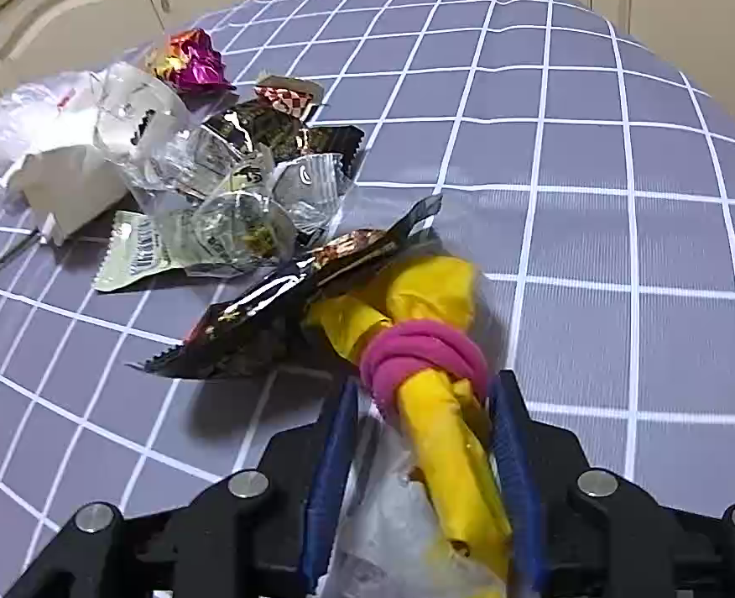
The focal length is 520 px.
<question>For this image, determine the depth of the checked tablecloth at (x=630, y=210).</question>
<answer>approx. 0.149m</answer>
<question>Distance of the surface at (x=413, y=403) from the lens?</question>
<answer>approx. 0.102m</answer>
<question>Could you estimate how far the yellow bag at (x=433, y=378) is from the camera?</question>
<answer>approx. 0.105m</answer>
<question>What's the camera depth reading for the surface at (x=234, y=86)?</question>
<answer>approx. 0.259m</answer>
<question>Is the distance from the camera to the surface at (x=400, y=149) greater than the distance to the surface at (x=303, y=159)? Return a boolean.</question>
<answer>true</answer>
